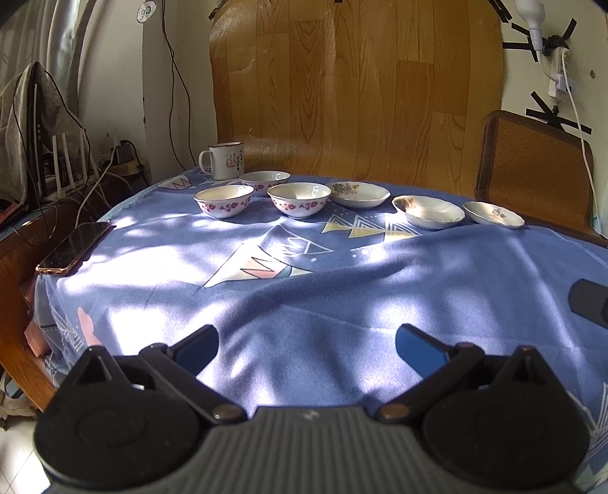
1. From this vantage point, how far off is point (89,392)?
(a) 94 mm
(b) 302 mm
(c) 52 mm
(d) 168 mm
c
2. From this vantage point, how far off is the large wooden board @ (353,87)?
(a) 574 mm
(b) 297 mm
a
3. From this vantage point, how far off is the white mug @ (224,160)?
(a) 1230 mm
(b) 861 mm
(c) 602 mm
c
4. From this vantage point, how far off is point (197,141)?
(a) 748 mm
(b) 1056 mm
a
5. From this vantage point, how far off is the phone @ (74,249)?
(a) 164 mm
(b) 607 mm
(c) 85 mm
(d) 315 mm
d
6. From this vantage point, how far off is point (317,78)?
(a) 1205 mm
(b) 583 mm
b
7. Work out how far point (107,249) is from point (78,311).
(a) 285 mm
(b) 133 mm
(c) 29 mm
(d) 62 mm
b
